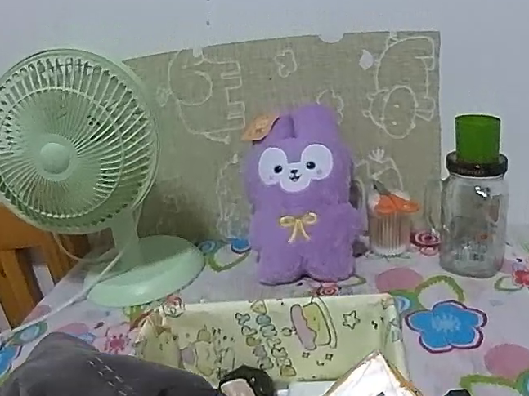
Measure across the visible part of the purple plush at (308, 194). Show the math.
Actual size ≈ 12.3 cm
Opposite edges: (249, 200), (350, 190)
Apparent size = sqrt((350 - 249)^2 + (200 - 190)^2) = 101 px
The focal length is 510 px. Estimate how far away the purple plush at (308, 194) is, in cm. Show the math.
Depth = focal length * actual size / apparent size = 510 * 12.3 / 101 = 62.1 cm
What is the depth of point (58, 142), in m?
0.449
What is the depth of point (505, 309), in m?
0.527
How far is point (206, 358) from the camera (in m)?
0.413
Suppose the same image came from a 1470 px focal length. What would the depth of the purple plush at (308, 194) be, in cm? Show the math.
Depth = focal length * actual size / apparent size = 1470 * 12.3 / 101 = 179.0 cm
